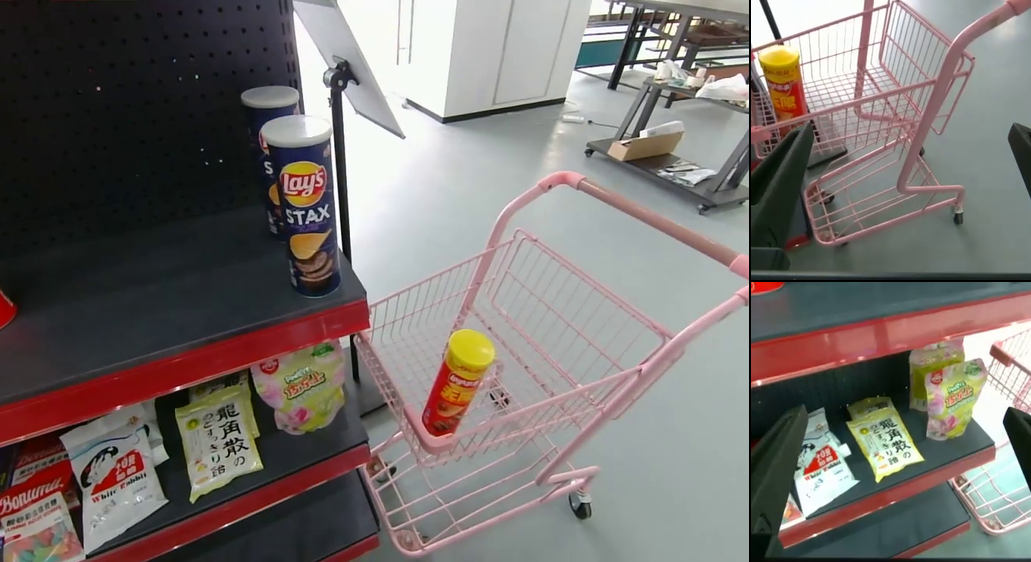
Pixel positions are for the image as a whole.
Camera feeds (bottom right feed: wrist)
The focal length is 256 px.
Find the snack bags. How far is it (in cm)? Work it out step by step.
Pixel: (885, 437)
Edges: (862, 452), (906, 430)
Span in pixels = √((906 − 862)² + (452 − 430)²) = 49 px
True span ≈ 13.0 cm
Depth = focal length × true span / span in pixels = 256 × 13.0 / 49 = 67.9 cm
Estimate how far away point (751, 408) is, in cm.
63.1
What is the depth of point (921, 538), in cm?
90.5
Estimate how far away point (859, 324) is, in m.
0.27
